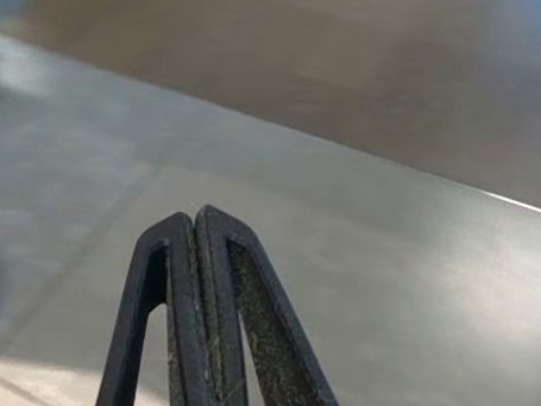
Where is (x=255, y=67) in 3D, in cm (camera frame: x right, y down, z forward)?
(-3.3, -22.5, 132.2)

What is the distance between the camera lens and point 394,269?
1.03 metres

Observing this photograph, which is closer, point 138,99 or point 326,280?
point 326,280

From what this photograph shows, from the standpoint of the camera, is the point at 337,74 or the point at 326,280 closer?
the point at 326,280

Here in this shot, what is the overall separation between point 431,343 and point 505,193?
0.987 feet

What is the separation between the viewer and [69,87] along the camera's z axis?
4.084 ft

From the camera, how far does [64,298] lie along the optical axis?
941 mm

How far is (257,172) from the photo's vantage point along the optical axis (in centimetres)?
113.6

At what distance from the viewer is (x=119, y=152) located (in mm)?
1142

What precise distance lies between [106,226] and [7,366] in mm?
250

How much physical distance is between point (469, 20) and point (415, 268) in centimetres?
61.0

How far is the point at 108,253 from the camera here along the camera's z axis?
1.00 m

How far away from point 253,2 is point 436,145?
0.47 m

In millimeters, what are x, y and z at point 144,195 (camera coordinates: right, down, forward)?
(-182, -9, 1081)

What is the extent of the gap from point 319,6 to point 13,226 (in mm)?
734

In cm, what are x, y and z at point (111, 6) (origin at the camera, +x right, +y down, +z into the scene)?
(-30.0, -36.4, 142.6)

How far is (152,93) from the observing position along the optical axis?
124.5 centimetres

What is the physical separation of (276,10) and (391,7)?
0.684 ft

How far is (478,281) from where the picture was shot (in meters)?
1.02

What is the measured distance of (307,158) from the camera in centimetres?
116.6
